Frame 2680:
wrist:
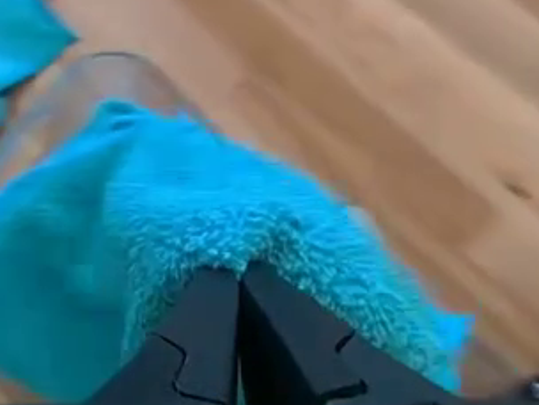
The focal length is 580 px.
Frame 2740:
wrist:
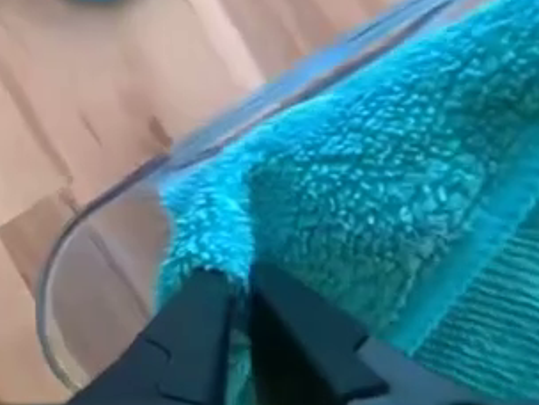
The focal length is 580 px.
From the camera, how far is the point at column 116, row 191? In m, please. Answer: 0.234
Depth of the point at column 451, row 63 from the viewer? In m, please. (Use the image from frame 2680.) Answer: 0.371
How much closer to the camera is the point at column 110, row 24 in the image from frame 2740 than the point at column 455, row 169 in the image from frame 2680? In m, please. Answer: 0.139
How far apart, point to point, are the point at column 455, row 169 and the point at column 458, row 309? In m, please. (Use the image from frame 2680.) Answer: 0.083
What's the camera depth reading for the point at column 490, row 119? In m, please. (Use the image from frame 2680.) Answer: 0.367
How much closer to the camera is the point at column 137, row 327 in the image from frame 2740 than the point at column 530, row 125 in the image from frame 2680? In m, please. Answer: 0.125
